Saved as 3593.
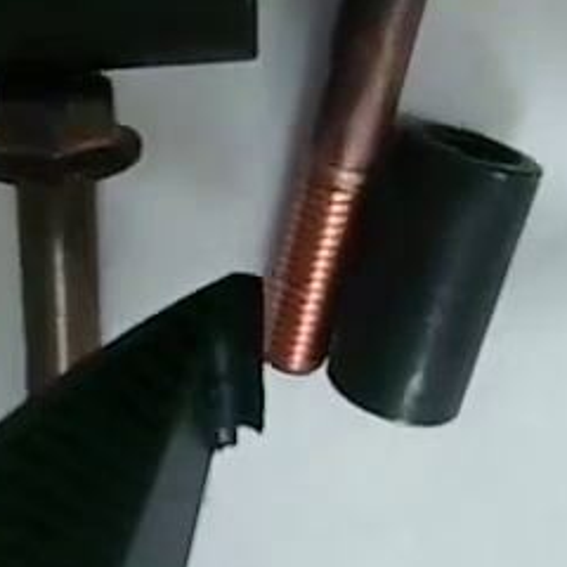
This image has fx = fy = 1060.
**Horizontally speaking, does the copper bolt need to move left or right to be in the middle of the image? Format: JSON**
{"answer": "left"}

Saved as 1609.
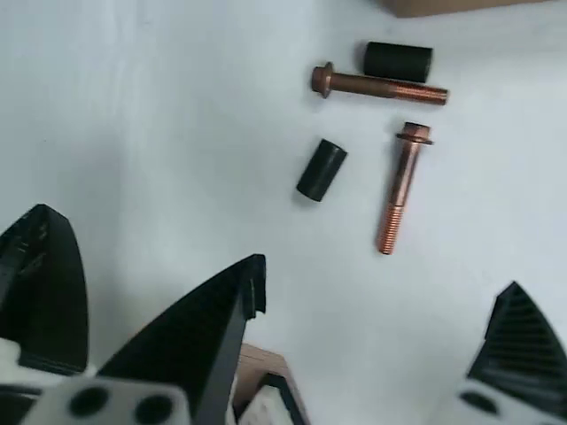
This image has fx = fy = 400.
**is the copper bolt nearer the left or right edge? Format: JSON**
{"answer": "right"}

